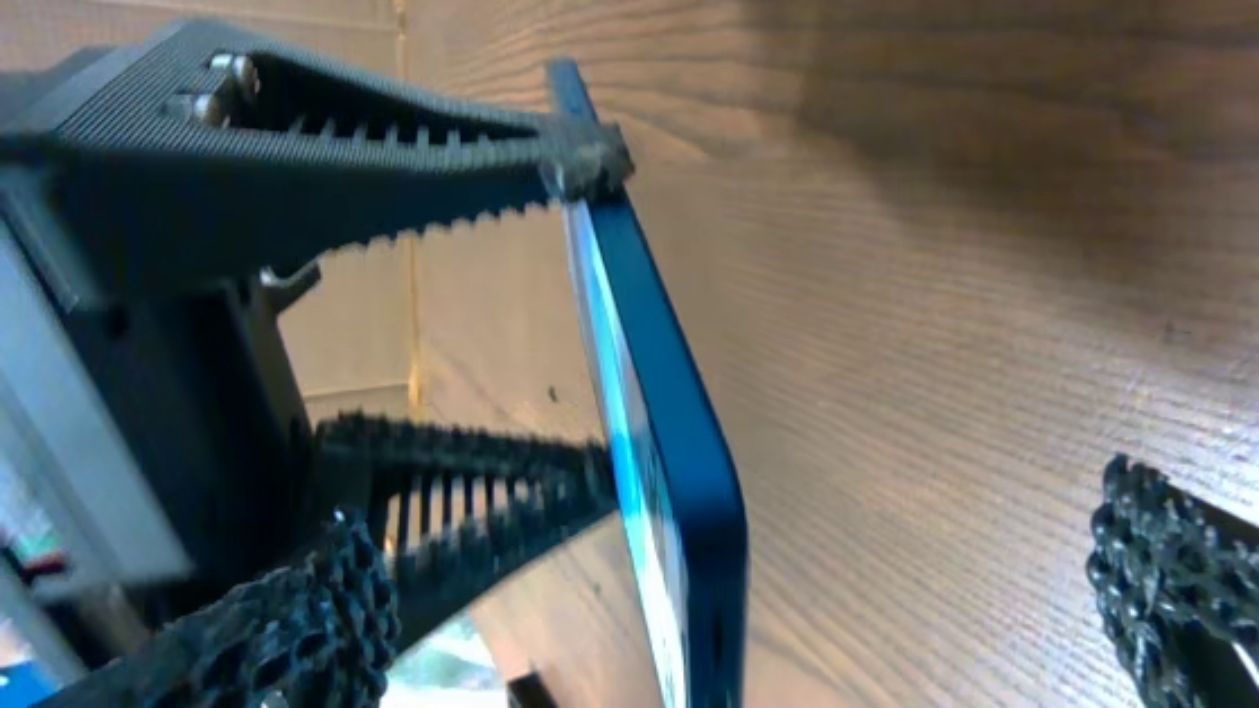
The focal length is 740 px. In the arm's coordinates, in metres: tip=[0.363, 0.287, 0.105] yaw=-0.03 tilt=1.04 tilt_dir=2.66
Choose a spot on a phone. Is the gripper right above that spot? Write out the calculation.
Phone: pixel (680, 492)
Going straight down, the gripper lands at: (1154, 454)
Error right in the image ≈ 0.019 m (measured in the arm's xy plane; from this camera angle, the point appears left of the landing spot)
Error up in the image ≈ 0.018 m (measured in the arm's xy plane; from this camera angle, the point appears below the landing spot)
Image right, in the arm's axes = (cos(yaw), sin(yaw)) = (cos(-0.03), sin(-0.03)) = (1.000, -0.030)
Image up, in the arm's axes = (-sin(yaw), cos(yaw)) = (0.030, 1.000)
Move = error right * image right + error up * image up = 0.019 * (1.000, -0.030) + 0.018 * (0.030, 1.000) = (0.020, 0.017) m
Target = tip + move = (0.363, 0.287) + (0.020, 0.017) = (0.383, 0.304) m
Distance to move = sqrt(0.020^2 + 0.017^2) = 0.026 m
Lined up (within 0.02 m)? 0.026 >= 0.02, so no
